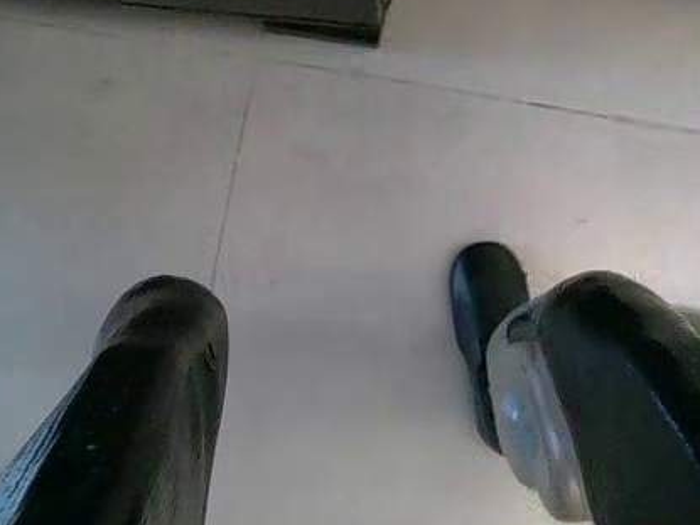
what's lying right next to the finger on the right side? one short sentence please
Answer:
a long black object with a rounded end is next to the right finger.
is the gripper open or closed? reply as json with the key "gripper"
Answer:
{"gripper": "open"}
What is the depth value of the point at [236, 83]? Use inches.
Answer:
25.4
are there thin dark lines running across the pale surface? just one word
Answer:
yes
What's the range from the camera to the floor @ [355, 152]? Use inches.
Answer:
24.9
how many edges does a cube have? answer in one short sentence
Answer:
a cube has 12 edges.
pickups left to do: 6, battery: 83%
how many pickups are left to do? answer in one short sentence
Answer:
there are 6 pickups left to do.
